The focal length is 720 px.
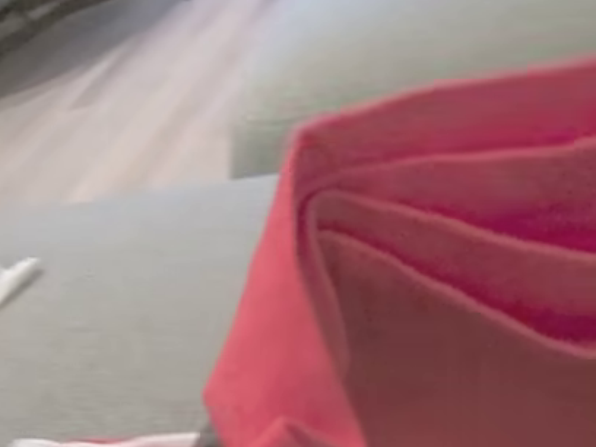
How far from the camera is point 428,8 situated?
618mm

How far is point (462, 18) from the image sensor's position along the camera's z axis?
0.590 m

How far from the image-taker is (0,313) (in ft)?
1.364

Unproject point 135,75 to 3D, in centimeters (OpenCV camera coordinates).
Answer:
(-43.2, -38.2, 198.9)

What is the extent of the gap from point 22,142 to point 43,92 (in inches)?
13.77

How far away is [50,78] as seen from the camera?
2.261 m

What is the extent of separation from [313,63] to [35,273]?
11.99 inches

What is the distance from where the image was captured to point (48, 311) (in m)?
0.397

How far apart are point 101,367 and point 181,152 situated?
1.195 metres

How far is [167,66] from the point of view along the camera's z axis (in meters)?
1.959

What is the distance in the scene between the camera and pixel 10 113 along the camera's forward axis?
2140 mm

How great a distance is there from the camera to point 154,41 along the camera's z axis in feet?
7.114

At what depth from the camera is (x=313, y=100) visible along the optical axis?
606 millimetres

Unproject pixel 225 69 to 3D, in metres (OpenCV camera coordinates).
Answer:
(-0.174, -0.352, 1.793)

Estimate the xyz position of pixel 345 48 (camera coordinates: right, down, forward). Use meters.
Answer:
(0.037, -0.137, 0.627)

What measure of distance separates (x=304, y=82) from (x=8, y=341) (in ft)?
1.121
